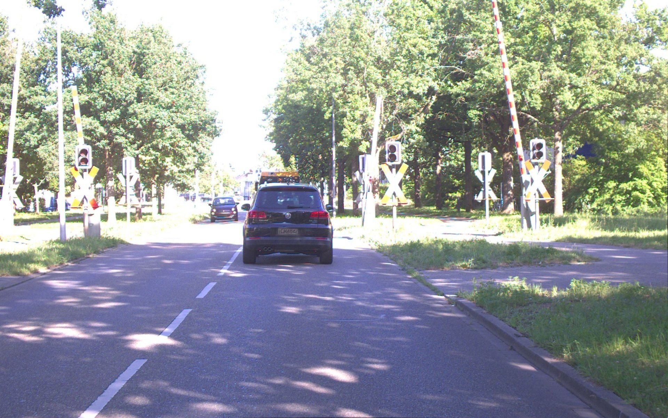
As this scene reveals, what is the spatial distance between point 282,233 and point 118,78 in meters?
31.1

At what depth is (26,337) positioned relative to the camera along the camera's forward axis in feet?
42.1

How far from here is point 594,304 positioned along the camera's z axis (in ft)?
46.9

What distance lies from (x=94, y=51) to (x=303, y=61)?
911cm

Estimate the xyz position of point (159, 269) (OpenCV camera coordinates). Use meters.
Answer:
(-3.38, 1.25, 23.39)

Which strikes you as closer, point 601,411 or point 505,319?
point 601,411

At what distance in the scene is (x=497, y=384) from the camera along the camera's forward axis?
9.50 metres

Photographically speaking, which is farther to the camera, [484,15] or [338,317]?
[484,15]

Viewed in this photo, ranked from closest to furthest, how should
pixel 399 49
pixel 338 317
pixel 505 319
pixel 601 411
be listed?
pixel 601 411 → pixel 505 319 → pixel 338 317 → pixel 399 49

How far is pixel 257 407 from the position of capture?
8457 millimetres

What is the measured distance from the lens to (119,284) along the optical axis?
2003 centimetres

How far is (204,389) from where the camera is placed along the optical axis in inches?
362

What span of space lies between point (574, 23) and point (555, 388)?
133 ft

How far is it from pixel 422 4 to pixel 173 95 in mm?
12122

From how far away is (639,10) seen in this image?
165 ft

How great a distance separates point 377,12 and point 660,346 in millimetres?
49558

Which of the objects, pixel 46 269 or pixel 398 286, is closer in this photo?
pixel 398 286

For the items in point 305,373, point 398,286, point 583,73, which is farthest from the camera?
point 583,73

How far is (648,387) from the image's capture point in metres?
8.26

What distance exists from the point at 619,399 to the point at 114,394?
12.0 ft

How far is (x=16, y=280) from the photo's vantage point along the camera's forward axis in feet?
70.5

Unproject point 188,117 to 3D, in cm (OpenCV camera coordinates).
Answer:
(-652, -394, 5441)

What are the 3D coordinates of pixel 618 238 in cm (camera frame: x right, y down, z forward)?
(713, 84, 2962)
